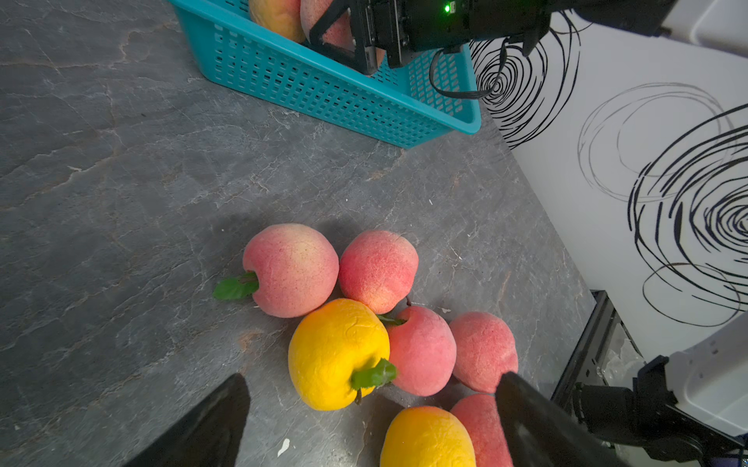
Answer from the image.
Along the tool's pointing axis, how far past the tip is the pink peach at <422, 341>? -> The pink peach at <422, 341> is 0.101 m ahead.
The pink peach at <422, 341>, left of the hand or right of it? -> I'd say right.
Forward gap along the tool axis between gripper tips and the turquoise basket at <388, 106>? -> 0.255 m or so.
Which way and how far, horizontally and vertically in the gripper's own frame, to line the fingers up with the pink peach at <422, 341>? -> The gripper should go 0.044 m right and 0.091 m down.
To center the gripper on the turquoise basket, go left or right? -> That's right.
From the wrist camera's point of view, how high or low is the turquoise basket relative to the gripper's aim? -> Should be 0.078 m up.
